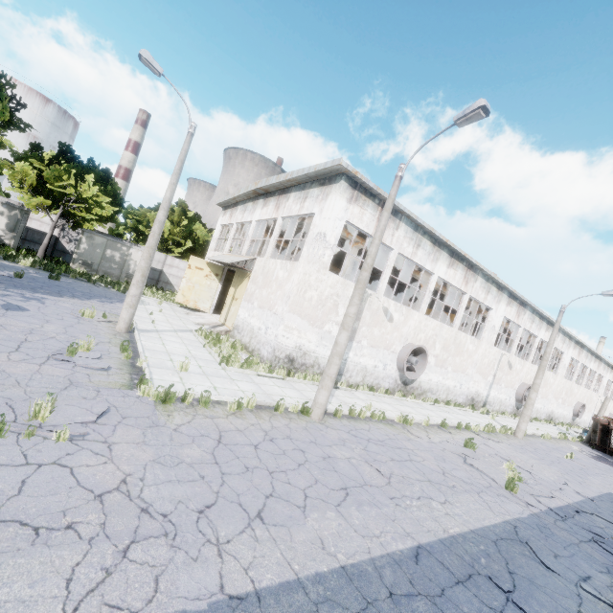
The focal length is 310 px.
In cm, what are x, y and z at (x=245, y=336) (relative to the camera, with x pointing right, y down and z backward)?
(-351, 174, -1769)

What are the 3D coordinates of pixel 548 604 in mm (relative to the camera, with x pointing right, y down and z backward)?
(4124, 5088, -5227)

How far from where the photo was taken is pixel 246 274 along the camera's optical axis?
20141 millimetres

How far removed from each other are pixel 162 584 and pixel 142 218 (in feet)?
113

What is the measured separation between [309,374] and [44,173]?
22441 millimetres

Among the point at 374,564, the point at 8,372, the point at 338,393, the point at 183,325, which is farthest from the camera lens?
the point at 183,325

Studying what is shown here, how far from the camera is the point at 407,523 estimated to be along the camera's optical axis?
242 inches

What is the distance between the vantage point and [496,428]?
63.3 ft

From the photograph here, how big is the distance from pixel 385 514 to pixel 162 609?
445 cm

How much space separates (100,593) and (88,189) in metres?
26.9

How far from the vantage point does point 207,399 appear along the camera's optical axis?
8.13 m

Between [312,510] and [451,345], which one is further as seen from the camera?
[451,345]

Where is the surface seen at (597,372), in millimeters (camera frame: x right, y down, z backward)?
(39212, 8850, -41344)

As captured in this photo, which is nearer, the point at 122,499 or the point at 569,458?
the point at 122,499

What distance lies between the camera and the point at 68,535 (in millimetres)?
3576

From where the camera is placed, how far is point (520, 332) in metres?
27.0

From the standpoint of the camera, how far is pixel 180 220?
102 ft

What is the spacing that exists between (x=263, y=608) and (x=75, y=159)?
3558 cm

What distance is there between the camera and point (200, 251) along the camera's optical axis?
35500 mm

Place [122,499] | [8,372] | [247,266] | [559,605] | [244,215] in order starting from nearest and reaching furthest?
1. [122,499]
2. [559,605]
3. [8,372]
4. [247,266]
5. [244,215]

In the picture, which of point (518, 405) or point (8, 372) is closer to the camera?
point (8, 372)

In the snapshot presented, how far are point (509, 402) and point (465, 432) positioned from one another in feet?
53.9

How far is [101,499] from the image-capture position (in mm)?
4223
